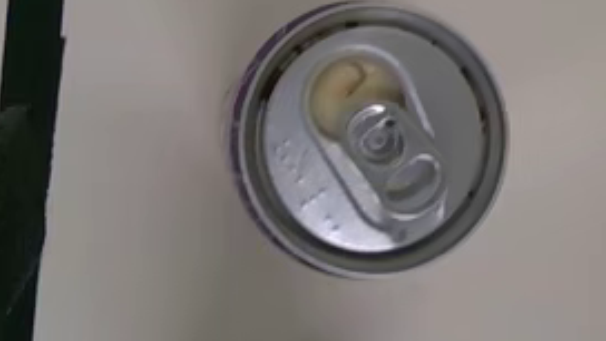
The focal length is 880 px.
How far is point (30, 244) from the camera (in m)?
0.11
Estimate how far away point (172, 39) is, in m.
0.31
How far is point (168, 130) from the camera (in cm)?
31.2
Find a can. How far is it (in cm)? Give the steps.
Location: (366, 137)
Endpoints: (228, 139), (506, 139)
Size in pixels = 506 − 228 = 278 px
Actual size ≈ 5.7 cm
Distance from the camera = focal length × actual size ÷ size in pixels = 880 × 5.7 ÷ 278 = 18.0 cm
